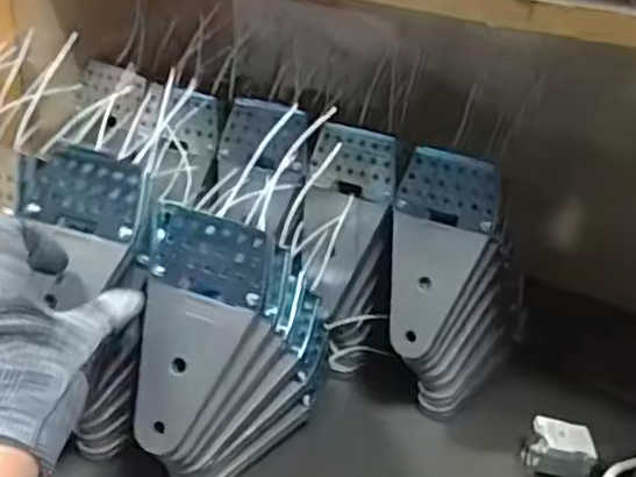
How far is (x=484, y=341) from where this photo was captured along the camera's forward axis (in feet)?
1.877

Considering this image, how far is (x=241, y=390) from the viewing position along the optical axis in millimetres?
468

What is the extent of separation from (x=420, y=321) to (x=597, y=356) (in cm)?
19.3

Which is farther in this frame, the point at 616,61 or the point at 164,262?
the point at 616,61

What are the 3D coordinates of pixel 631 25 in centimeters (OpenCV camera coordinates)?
(15.0, -10.2, 36.0)

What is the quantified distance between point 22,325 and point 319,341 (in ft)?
0.712

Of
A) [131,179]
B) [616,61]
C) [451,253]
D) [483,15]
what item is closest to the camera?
[483,15]

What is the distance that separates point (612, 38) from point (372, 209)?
0.205 m

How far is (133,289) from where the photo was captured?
1.464ft

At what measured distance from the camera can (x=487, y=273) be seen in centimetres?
53.1

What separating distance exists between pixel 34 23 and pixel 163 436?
1.106 feet

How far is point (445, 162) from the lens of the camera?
506 millimetres

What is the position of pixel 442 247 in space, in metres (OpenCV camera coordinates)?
(0.083, 0.006, 0.506)

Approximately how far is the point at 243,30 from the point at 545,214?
0.347m

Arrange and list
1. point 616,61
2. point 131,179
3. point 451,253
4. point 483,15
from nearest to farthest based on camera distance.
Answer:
point 483,15, point 131,179, point 451,253, point 616,61

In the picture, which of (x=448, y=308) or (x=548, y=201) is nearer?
(x=448, y=308)

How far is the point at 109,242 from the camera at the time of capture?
43.1 cm

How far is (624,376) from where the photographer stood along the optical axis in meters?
0.596

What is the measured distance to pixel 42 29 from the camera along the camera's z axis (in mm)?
590

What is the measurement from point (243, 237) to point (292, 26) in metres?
0.368

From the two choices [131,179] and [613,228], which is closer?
[131,179]

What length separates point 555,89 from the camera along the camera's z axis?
2.144ft

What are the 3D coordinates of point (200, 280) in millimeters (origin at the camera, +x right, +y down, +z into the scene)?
(-69, 25, 449)
